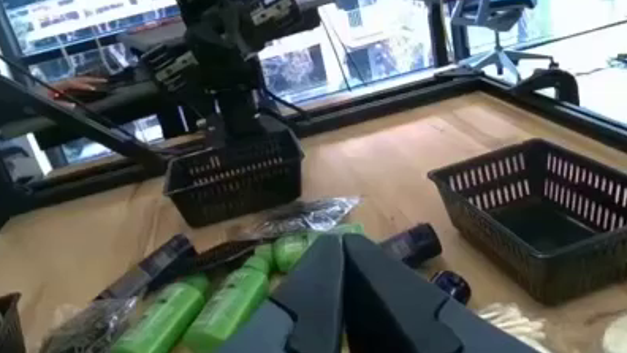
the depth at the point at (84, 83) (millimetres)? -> 1095
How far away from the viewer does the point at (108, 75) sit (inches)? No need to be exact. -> 45
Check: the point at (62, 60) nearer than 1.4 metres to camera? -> No
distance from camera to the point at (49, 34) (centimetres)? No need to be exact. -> 342
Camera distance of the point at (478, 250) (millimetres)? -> 418
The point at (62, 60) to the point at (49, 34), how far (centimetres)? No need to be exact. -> 19
